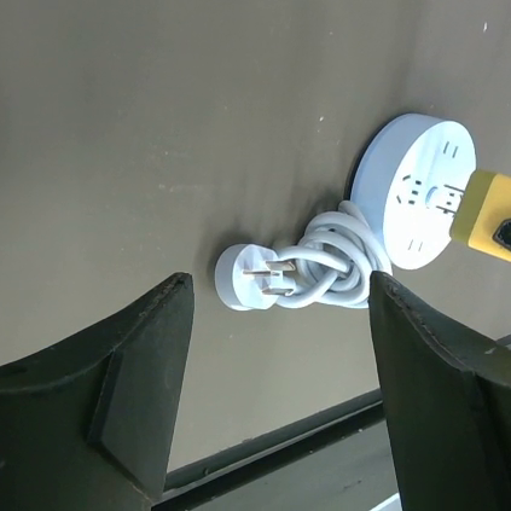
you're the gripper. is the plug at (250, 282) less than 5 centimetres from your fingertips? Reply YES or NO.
NO.
